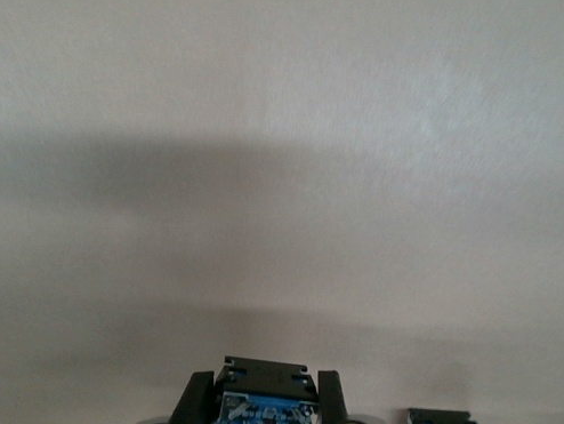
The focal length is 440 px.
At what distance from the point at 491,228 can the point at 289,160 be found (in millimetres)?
101

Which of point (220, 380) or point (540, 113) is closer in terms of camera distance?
point (220, 380)

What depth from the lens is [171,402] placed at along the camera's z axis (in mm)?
223

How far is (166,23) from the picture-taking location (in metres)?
0.196

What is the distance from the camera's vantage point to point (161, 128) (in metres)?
0.203

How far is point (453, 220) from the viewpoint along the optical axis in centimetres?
20.6

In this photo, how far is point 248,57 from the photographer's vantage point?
197 millimetres

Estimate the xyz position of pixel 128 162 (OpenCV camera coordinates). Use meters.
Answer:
(-0.070, -0.022, 0.205)

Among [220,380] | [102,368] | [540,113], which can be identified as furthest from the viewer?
[102,368]

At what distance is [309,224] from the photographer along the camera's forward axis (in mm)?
208

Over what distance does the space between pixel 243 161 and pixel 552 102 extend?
14.1 centimetres

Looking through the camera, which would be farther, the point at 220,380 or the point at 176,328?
the point at 176,328

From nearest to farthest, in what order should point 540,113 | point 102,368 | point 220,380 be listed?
point 220,380 → point 540,113 → point 102,368

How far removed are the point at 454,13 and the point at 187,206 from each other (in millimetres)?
146

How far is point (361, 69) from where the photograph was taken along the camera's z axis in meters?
0.196

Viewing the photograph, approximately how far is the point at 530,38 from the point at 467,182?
2.63 inches

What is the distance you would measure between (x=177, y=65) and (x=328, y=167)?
3.16 inches

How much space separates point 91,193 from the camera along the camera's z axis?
0.682 ft

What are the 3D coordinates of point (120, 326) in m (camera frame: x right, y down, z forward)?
(-0.080, 0.057, 0.218)

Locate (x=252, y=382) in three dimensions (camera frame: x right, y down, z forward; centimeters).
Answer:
(-1.0, 5.6, 14.4)

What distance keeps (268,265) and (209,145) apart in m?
0.062

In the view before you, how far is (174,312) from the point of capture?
0.216 meters
